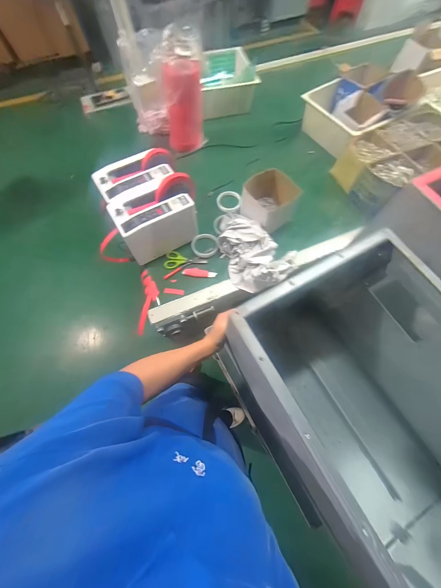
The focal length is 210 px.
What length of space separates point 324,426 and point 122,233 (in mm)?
698

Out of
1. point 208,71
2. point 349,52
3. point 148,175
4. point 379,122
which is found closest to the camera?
point 148,175

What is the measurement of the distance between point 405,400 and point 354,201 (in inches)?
24.89

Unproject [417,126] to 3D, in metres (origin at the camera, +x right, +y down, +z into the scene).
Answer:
(0.721, -0.612, 0.778)

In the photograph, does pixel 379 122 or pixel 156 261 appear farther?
pixel 379 122

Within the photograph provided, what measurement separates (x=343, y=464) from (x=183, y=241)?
0.71 metres

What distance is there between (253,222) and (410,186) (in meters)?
0.36

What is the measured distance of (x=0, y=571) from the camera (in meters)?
0.10

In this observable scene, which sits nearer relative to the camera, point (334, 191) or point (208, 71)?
point (334, 191)

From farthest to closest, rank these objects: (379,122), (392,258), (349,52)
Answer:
(349,52), (379,122), (392,258)

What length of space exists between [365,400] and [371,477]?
6.20 inches

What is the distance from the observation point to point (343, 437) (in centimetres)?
50.7

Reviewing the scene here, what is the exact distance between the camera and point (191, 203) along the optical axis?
1.918ft

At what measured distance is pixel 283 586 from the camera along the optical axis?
188 millimetres

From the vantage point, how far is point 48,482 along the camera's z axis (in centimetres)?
13.4

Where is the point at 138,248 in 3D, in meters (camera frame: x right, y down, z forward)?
(-0.230, -0.127, 0.595)

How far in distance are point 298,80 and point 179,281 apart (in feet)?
3.90

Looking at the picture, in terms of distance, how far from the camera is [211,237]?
2.254 feet

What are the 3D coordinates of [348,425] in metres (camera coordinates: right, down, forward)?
(0.309, 0.320, 0.516)

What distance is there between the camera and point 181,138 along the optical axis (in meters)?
0.80

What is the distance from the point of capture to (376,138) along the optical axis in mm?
734

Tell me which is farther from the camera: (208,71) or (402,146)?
(208,71)

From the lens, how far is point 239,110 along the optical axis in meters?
0.95
